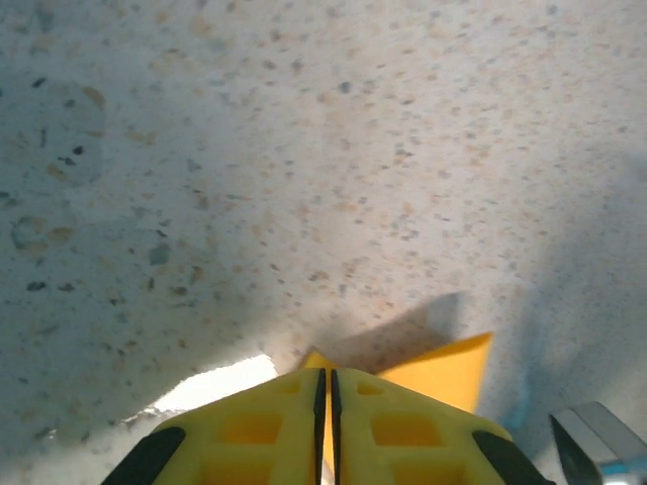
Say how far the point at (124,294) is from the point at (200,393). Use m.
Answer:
roughly 0.033 m
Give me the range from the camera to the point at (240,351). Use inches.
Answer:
roughly 4.0 in
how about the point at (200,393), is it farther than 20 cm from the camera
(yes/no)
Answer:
no
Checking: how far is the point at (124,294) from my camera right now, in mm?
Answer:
roughly 82 mm
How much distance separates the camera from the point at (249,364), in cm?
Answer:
roughly 10.5 cm
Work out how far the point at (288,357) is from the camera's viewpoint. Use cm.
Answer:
roughly 11.2 cm
